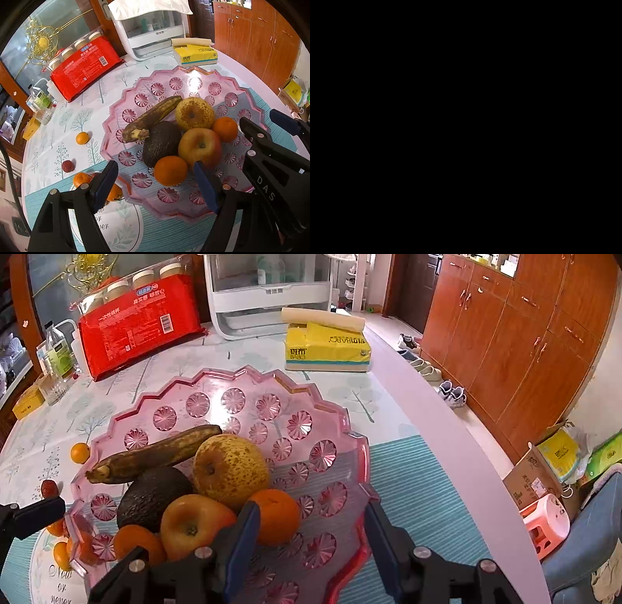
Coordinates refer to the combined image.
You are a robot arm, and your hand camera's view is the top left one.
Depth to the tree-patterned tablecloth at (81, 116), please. 33.0 cm.
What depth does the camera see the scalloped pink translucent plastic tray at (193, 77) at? 22.8 cm.
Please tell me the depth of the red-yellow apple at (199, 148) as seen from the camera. 14.9 cm.
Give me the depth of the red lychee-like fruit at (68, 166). 22.3 cm.
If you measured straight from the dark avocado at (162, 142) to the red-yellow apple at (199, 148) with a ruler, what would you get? 5.3 cm.
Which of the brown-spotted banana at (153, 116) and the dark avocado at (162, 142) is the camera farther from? The brown-spotted banana.
